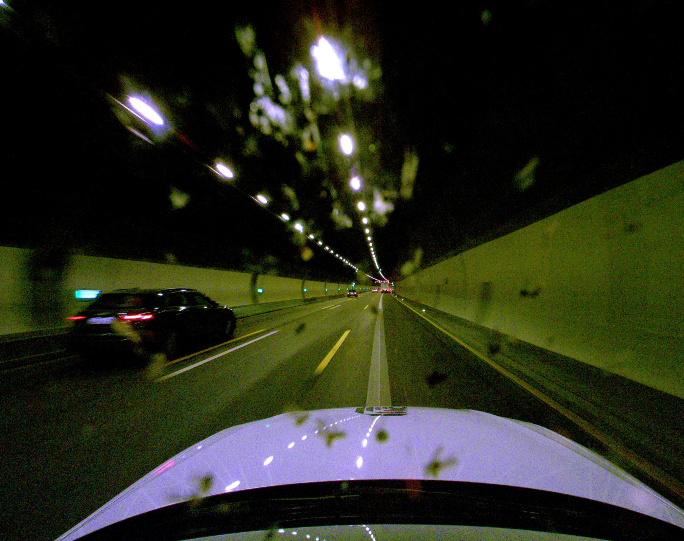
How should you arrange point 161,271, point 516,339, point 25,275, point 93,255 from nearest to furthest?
point 516,339, point 25,275, point 93,255, point 161,271

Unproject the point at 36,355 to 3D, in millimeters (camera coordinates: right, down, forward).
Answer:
(-4617, 1303, 5385)

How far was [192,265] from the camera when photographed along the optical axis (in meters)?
22.6

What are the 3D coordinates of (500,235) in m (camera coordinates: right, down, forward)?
(5.00, -1.07, 9.55)

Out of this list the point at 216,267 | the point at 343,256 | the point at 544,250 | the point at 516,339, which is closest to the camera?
the point at 544,250

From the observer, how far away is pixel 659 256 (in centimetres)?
409

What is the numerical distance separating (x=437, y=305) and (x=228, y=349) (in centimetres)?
1513

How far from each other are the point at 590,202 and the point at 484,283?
257 inches

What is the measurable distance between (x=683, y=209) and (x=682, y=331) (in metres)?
1.57

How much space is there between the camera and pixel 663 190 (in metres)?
3.94

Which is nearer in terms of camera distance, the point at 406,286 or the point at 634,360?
the point at 634,360

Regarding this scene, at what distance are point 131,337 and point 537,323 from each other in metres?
8.72

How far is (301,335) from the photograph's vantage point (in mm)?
10616

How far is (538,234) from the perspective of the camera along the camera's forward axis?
7345 mm

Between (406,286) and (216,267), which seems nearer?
(216,267)

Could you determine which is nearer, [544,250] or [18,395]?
[18,395]

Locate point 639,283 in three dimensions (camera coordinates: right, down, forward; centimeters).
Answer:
(462, 20, 445)

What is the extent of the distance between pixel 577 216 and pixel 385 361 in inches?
187

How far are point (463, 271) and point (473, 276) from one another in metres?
1.45

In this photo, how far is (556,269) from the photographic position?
673cm

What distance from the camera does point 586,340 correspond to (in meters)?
5.37

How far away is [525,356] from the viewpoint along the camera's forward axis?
5977mm

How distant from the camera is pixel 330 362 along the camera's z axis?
6.70 metres
